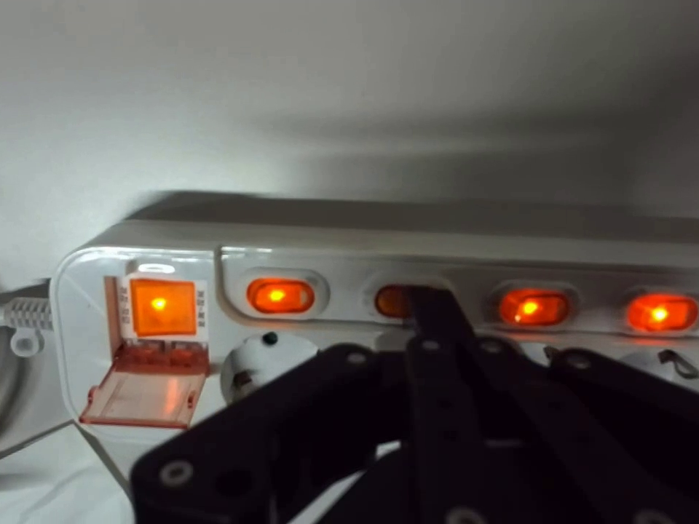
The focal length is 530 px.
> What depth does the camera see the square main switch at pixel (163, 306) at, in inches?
7.1 in.
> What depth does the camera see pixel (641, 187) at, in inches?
8.0 in.
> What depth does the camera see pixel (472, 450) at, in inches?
3.4 in.
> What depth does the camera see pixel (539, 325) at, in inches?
7.1 in.
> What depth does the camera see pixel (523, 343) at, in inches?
7.3 in.
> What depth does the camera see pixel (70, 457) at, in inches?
9.2 in.
